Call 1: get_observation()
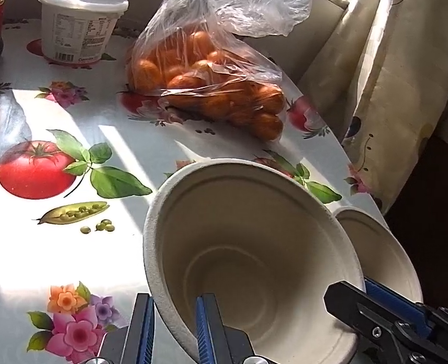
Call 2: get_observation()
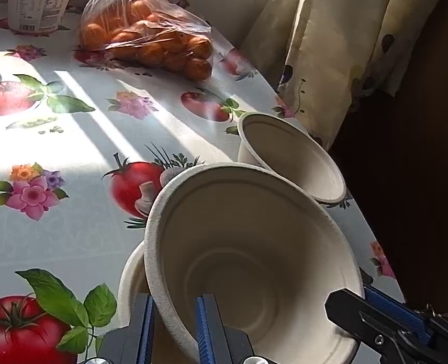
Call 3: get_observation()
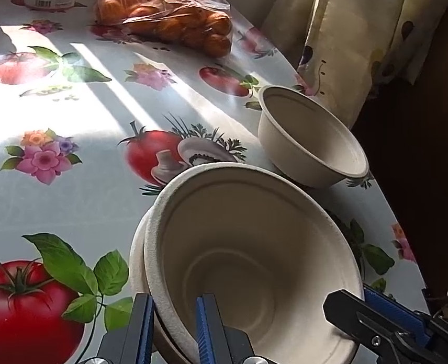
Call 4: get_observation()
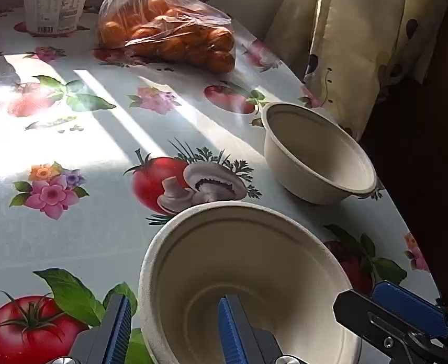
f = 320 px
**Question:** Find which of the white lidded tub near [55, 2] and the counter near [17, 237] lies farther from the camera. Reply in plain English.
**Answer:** The white lidded tub is further.

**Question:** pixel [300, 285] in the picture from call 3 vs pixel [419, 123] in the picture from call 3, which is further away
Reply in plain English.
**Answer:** Looks like pixel [419, 123] in the picture from call 3.

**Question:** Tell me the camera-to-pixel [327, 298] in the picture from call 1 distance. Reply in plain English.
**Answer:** 16.2 centimeters, roughly.

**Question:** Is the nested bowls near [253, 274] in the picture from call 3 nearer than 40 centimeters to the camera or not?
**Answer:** Yep

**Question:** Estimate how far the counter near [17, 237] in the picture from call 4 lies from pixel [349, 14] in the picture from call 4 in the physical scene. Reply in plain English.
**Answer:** It's about 61.3 centimeters.

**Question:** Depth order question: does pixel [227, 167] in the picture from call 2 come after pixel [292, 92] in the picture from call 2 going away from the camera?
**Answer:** Nope

